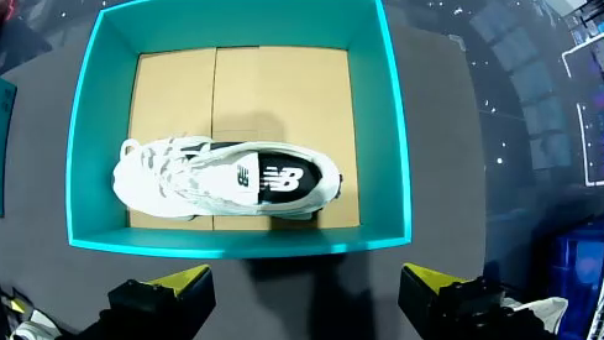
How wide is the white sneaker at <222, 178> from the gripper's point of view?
Around 7.6cm
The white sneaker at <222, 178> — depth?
Around 26.7cm
